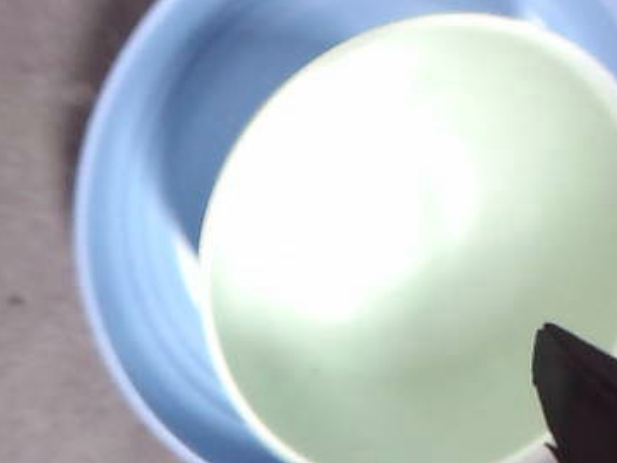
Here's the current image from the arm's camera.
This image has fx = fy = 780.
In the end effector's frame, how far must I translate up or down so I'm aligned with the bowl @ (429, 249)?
down by 5 centimetres
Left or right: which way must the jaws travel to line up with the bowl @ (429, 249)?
right
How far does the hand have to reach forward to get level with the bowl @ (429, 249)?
approx. 14 centimetres
